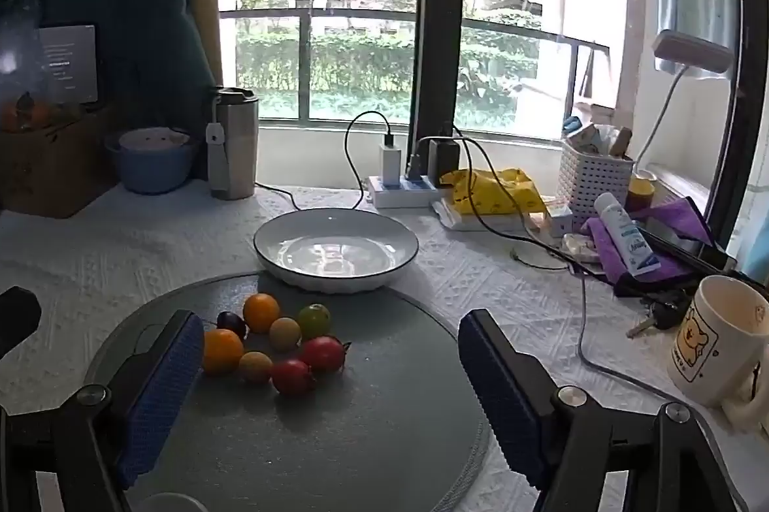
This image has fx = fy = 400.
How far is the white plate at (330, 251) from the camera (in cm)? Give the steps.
True size ≈ 17.2 cm
Edges: (256, 250), (417, 250)
Apparent size = 417 - 256 = 161 px
Distance = focal length · true size / apparent size = 400 · 17.2 / 161 = 42.7 cm
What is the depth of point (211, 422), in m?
0.237
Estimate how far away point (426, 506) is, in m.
0.182
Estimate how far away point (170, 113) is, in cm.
66.1
